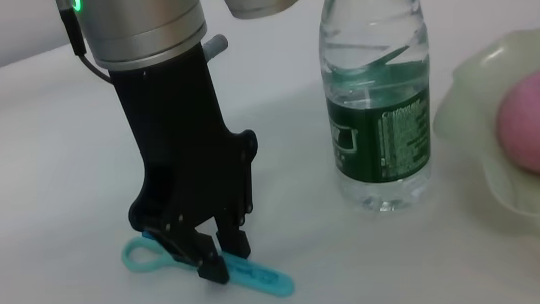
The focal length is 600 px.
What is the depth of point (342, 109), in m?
0.346
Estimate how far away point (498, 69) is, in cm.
40.2
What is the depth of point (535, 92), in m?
0.356
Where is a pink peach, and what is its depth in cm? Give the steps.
Position in the image: (530, 119)
Opposite edges: (522, 79), (522, 168)
Size in pixels = 168 - 79 = 89 px
True size: about 5.3 cm
Distance from the camera = focal length * true size / size in pixels = 600 * 5.3 / 89 = 35.7 cm
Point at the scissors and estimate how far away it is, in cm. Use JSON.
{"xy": [254, 275], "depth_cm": 36.2}
